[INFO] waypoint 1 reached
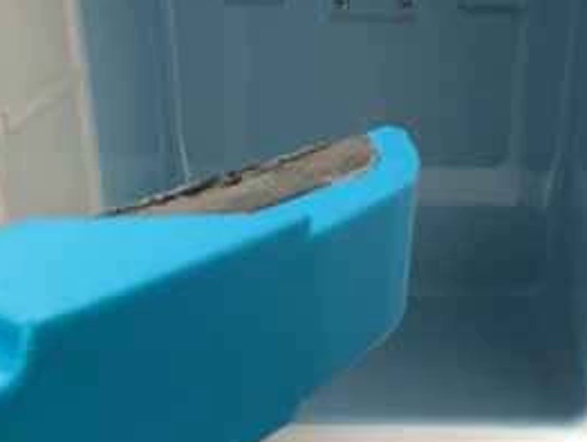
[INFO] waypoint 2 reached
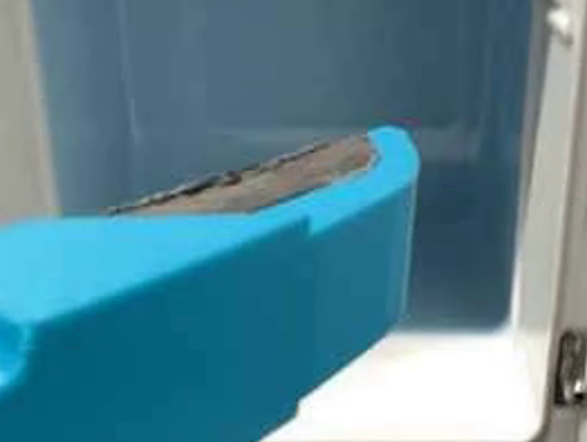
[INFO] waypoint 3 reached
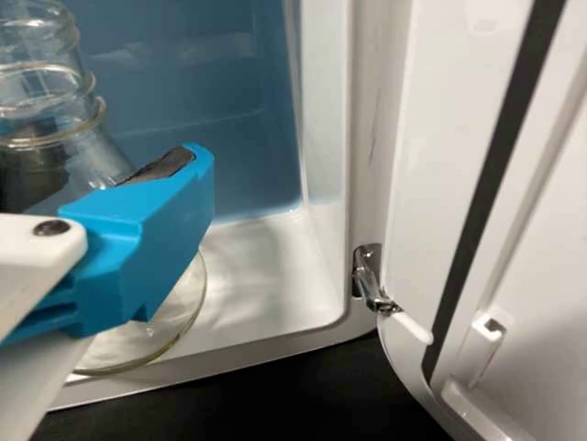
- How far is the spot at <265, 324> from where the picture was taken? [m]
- Around 0.183 m.
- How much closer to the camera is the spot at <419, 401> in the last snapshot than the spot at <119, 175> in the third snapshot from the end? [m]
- 0.208 m.
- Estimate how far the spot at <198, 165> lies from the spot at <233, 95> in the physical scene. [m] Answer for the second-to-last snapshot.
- Around 0.039 m.
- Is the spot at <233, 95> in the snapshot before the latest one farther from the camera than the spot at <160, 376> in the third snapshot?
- Yep.
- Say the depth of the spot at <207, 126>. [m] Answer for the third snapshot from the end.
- Around 0.428 m.
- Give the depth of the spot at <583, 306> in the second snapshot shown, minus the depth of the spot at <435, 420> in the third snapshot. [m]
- 0.183 m.
